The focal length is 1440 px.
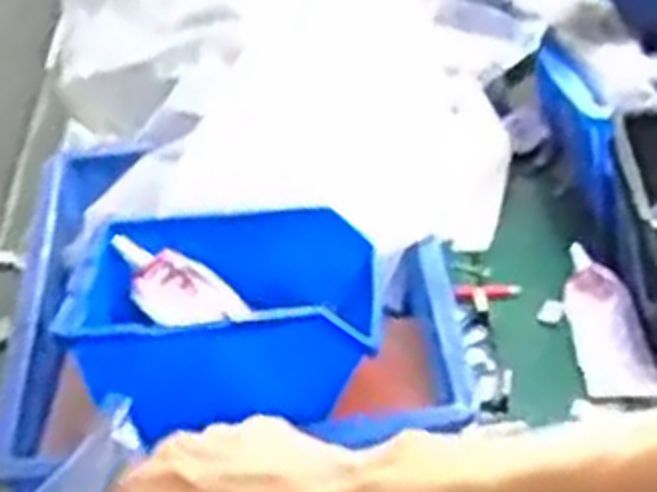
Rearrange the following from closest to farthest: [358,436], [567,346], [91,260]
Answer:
[358,436] < [91,260] < [567,346]

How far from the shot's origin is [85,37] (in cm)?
83.8

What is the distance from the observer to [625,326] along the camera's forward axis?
2.459 feet

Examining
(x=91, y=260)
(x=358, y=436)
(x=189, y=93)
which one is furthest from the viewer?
(x=189, y=93)

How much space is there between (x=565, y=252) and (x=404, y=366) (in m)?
0.158

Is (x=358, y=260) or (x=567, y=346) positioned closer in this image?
(x=358, y=260)

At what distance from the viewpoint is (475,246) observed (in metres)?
0.853

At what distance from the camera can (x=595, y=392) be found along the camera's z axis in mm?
737

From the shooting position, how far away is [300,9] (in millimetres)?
854

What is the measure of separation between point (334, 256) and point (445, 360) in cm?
9.8

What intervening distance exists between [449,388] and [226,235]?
0.150 meters

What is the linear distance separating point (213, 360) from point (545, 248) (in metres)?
0.300

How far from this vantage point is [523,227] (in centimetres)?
87.7

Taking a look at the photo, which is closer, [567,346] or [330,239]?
[330,239]

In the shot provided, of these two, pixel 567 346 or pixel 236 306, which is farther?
pixel 567 346

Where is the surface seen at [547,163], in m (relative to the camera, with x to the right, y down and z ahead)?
(0.143, -0.054, 0.937)

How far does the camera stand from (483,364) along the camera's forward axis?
0.758m

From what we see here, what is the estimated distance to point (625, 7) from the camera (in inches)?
33.25

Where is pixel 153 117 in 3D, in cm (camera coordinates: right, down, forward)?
(-10.1, -7.4, 85.8)

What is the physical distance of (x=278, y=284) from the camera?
709 mm

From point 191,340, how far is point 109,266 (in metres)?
0.091

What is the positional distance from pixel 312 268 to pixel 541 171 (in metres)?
0.278

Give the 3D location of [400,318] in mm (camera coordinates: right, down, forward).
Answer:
(37, 37, 735)
